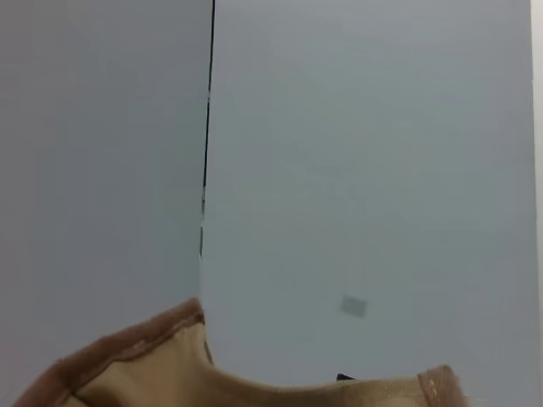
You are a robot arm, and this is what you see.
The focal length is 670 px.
Between the surface at <310, 201> and the surface at <109, 263>, which is at greater depth?
The surface at <310, 201>.
From the camera, how far is the surface at <33, 9>? I need it in metres.
0.603 m.
Camera distance of the surface at <305, 182>? I need it in metres.
0.845 m.
